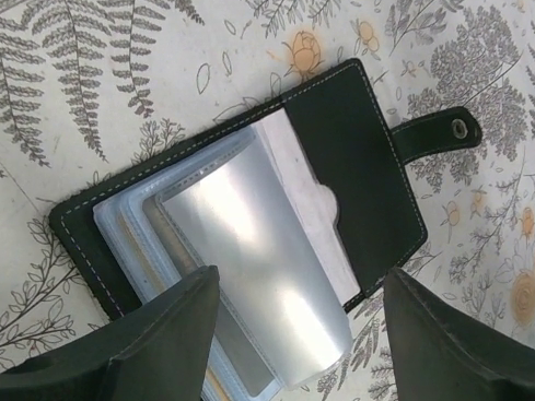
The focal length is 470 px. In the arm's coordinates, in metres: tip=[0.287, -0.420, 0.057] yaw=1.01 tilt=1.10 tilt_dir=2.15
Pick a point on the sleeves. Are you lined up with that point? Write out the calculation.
Sleeves: at (259, 243)
Going straight down, the gripper lands at: (250, 271)
Offset right in the picture ≈ 0.004 m
Offset up in the picture ≈ 0.011 m
Picture right, in the arm's axes = (cos(yaw), sin(yaw)) = (cos(1.01), sin(1.01)) = (0.532, 0.847)
Picture up, in the arm's axes = (-sin(yaw), cos(yaw)) = (-0.847, 0.532)
Move = offset right · picture right + offset up · picture up = 0.004 · (0.532, 0.847) + 0.011 · (-0.847, 0.532) = (-0.007, 0.009) m
New position = tip + move = (0.287, -0.420) + (-0.007, 0.009) = (0.280, -0.411) m
Distance to move = √((-0.007)² + 0.009²) = 0.011 m
Lined up (within 0.02 m)? 0.011 < 0.02, so yes
